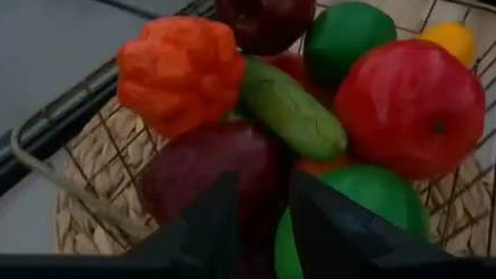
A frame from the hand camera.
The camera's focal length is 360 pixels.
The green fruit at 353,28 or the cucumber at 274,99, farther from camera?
the green fruit

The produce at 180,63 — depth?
7.8 in

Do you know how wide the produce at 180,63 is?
3.0 in

